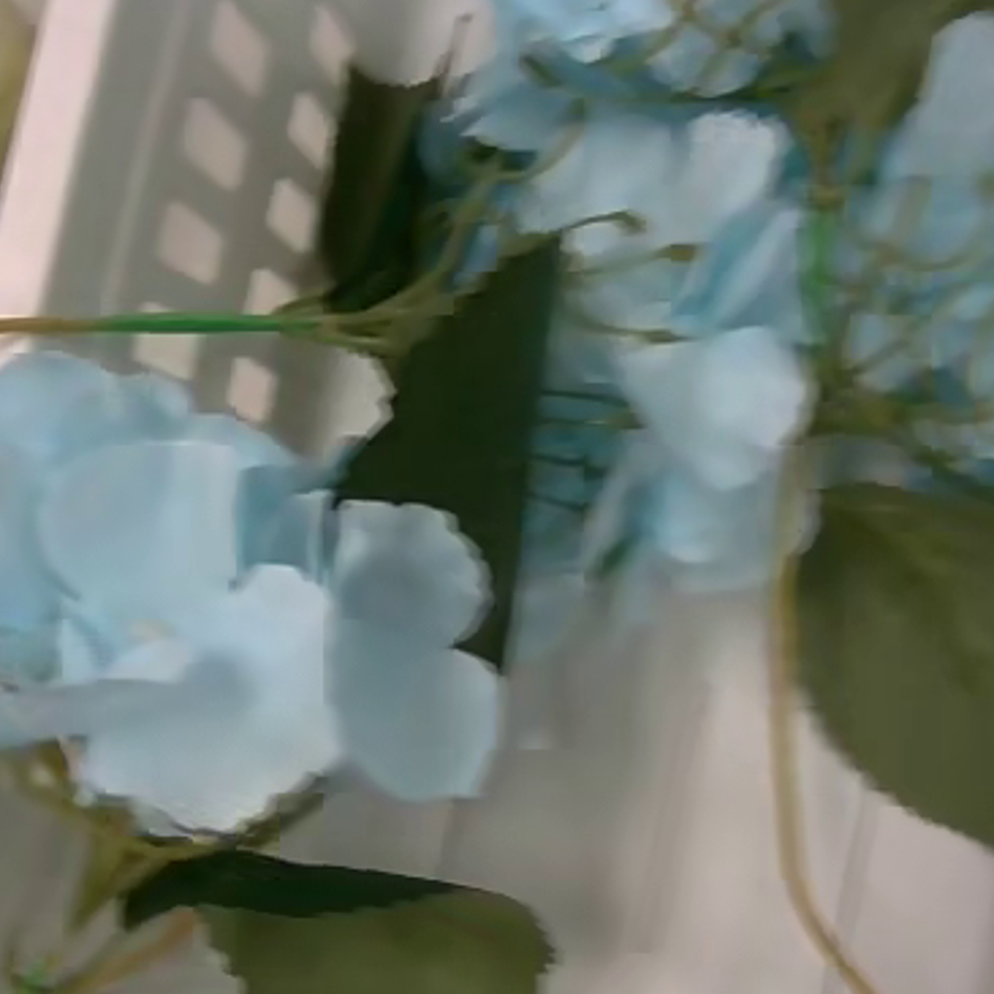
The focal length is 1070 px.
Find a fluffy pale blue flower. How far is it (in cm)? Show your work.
Location: (406, 707)
Opposite edges: (415, 506), (415, 799)
Span in pixels = 799 − 506 = 293 px
Real span ≈ 5.2 cm
Depth = focal length × real span / span in pixels = 1070 × 5.2 / 293 = 19.0 cm
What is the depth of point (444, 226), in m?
0.29
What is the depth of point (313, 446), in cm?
31.8
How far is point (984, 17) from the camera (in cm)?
21.4
